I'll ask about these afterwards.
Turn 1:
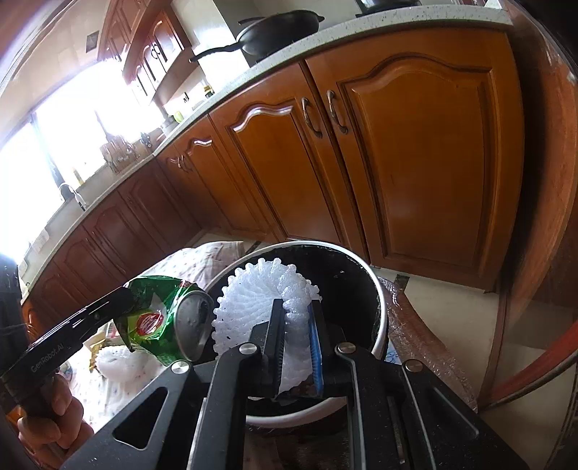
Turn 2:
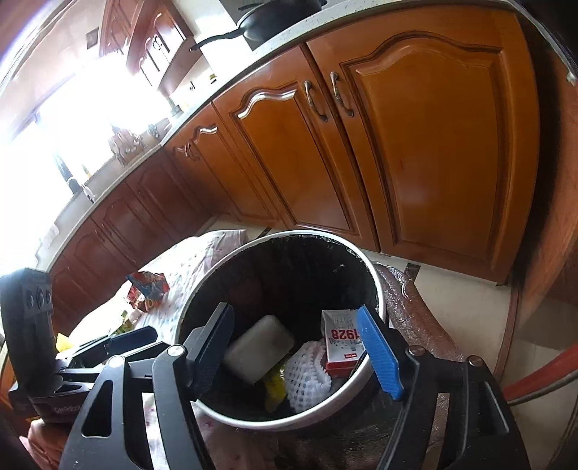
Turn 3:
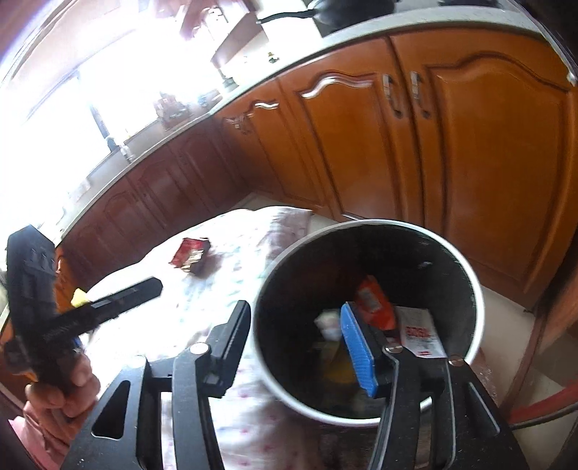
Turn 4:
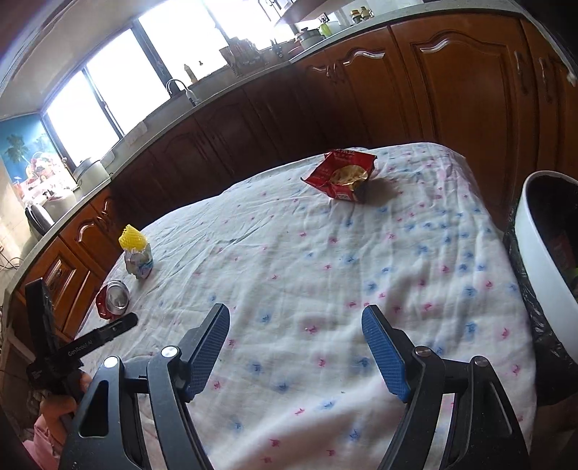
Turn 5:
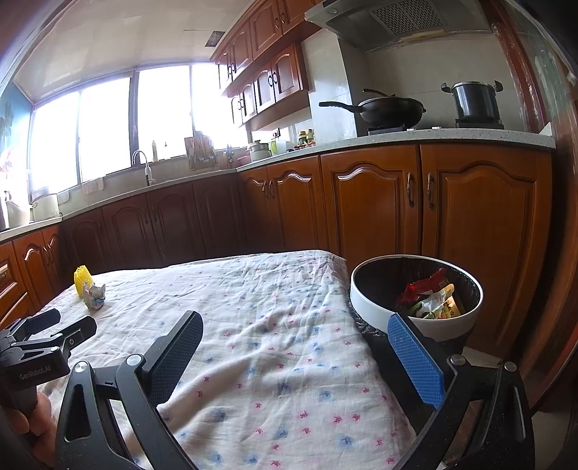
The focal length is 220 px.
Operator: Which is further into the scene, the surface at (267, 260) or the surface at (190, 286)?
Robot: Of the surface at (267, 260) and the surface at (190, 286), the one with the larger depth is the surface at (267, 260).
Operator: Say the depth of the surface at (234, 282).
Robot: The estimated depth of the surface at (234, 282) from the camera is 41.6 cm.
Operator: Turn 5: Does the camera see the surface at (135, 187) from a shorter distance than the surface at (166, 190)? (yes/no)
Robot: No
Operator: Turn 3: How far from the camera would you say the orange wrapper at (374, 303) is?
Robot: Seen from the camera, the orange wrapper at (374, 303) lies at a depth of 23.1 cm.
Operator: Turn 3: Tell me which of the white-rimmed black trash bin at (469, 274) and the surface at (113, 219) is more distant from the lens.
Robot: Comparing how far the white-rimmed black trash bin at (469, 274) and the surface at (113, 219) are from the camera, the farther is the surface at (113, 219).
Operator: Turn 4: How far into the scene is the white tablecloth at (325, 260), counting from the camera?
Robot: The white tablecloth at (325, 260) sits 20.2 cm from the camera.
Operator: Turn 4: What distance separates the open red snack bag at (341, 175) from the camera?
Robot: The depth of the open red snack bag at (341, 175) is 24.7 cm.
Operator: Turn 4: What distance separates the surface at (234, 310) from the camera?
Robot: Looking through the camera, the surface at (234, 310) is about 20.7 cm away.
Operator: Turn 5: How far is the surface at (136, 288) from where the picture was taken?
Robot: The surface at (136, 288) appears at a camera distance of 42.7 cm.
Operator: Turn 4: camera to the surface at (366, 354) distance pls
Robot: From the lens, the surface at (366, 354) is about 12.7 cm away.
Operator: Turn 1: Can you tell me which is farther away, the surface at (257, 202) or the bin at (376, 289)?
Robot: Of the surface at (257, 202) and the bin at (376, 289), the one farther from the camera is the surface at (257, 202).
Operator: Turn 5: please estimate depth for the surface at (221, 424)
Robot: Judging by eye, the surface at (221, 424) is 14.1 cm from the camera.
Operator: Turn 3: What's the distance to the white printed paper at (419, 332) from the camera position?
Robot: The camera depth at the white printed paper at (419, 332) is 20.2 cm.
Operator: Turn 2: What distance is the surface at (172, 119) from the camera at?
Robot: From the lens, the surface at (172, 119) is about 126.8 cm away.
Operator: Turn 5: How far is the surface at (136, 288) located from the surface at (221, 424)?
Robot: The distance of the surface at (136, 288) from the surface at (221, 424) is about 42.7 cm.
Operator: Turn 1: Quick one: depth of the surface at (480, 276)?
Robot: The camera is separated from the surface at (480, 276) by 47.4 cm.
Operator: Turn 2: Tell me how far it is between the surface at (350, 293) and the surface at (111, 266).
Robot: As the crow flies, the surface at (350, 293) to the surface at (111, 266) is 162.5 cm.
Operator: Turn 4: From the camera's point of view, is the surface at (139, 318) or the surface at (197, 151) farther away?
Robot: Between the surface at (139, 318) and the surface at (197, 151), the one that lies farther from the camera is the surface at (197, 151).
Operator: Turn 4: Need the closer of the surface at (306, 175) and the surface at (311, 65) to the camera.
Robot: Weighing the surface at (306, 175) against the surface at (311, 65) for camera distance, the nearer is the surface at (306, 175).
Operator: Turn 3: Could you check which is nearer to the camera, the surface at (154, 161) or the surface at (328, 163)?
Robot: Looking at the surface at (154, 161) and the surface at (328, 163), what sits nearer the lens is the surface at (328, 163).
